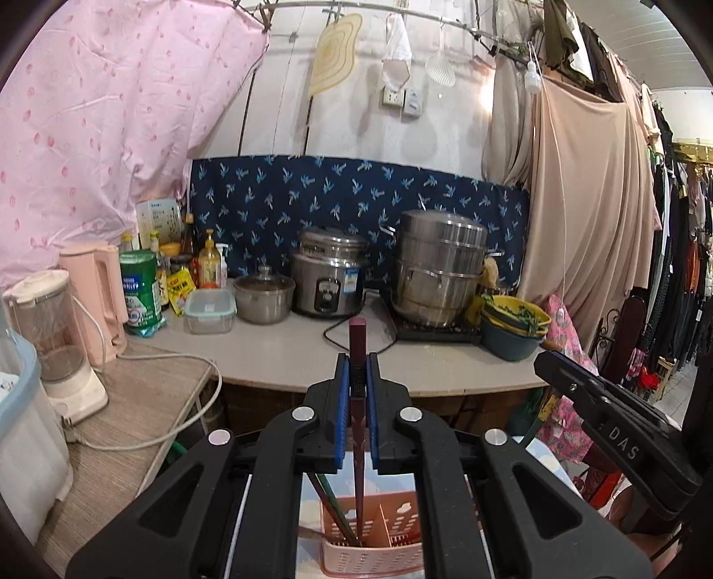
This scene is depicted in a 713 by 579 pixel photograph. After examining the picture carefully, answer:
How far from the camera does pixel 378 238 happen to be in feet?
3.463

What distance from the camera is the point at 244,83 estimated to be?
0.881 meters

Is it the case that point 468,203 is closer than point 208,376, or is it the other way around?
point 208,376

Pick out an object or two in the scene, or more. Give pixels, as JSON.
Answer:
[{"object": "maroon chopstick", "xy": [358, 427]}, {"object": "pink utensil basket", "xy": [374, 541]}]

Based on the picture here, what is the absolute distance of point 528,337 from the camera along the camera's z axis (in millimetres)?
658

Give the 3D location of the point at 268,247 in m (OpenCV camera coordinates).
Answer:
(-0.361, -0.165, 1.066)

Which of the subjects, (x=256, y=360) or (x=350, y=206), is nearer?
(x=256, y=360)

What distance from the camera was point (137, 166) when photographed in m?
0.589

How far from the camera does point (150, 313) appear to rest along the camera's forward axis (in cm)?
56.5

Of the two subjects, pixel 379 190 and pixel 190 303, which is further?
pixel 379 190

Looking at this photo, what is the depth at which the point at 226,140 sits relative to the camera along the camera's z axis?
966 mm

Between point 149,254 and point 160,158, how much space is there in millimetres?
388

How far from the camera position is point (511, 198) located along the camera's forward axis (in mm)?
1017

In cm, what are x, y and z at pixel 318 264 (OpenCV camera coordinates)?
(-11.3, -6.9, 78.7)

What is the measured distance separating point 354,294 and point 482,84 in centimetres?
121.7

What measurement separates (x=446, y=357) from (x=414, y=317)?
156mm

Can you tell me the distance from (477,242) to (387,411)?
739 millimetres

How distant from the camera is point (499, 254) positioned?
1008 mm
